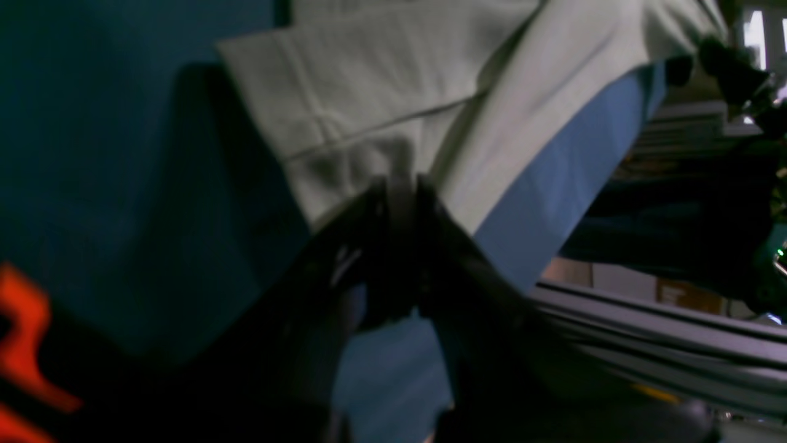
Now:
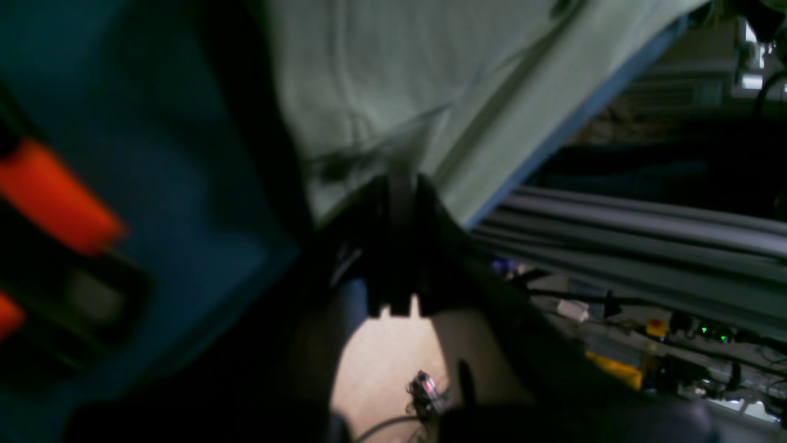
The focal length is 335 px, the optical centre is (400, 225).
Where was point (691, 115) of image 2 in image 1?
[687, 153]
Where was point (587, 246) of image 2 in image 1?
[586, 338]
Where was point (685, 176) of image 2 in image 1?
[688, 215]
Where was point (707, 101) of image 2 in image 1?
[699, 140]
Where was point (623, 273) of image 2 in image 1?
[619, 360]
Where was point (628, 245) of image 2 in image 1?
[619, 339]
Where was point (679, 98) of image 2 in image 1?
[673, 139]
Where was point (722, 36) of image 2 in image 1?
[704, 81]
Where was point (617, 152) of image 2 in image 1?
[620, 194]
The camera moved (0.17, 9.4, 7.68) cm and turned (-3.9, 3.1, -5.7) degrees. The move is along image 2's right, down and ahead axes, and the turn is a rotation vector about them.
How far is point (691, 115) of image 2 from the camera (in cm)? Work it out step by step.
In image 1: (687, 153)
Lens distortion: small
With the camera's turn undone = (687, 153) rotated by (3.9, -3.1, 5.7) degrees = (667, 160)
Shift in y = 160 - 115 = 45 px
Pixels from centre = 160 - 225 = -65 px
Depth = (focal length * move down - pixels from centre * move ahead) / shift = (335 * 9.4 - (-65) * 7.68) / 45 = (3149 - (-499.2)) / 45 = 3648.2 / 45 = 81.1 cm
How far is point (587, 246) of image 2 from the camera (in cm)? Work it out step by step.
In image 1: (586, 338)
Lens distortion: small
With the camera's turn undone = (586, 338) rotated by (3.9, -3.1, 5.7) degrees = (549, 327)
Shift in y = 327 - 246 = 81 px
Pixels from centre = 327 - 225 = 102 px
Depth = (focal length * move down - pixels from centre * move ahead) / shift = (335 * 9.4 - 102 * 7.68) / 81 = (3149 - 783.36) / 81 = 2365.64 / 81 = 29.2 cm
